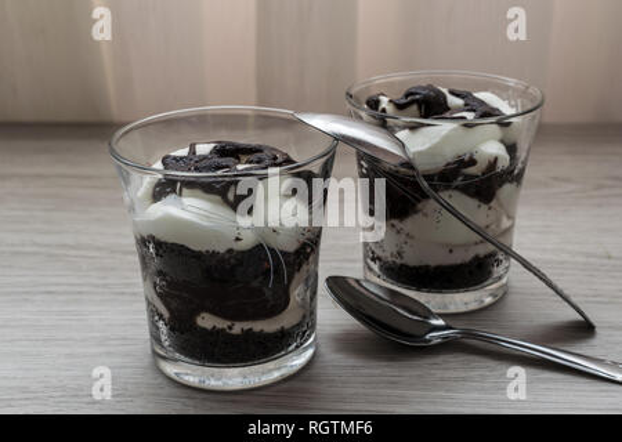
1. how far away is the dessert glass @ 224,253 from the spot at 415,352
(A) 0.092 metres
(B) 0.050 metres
A
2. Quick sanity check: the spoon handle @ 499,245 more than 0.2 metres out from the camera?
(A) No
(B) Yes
B
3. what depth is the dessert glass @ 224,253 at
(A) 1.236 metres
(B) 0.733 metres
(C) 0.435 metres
C
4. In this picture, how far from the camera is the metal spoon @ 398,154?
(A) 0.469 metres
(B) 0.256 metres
A
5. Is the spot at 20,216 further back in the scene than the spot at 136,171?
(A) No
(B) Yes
B
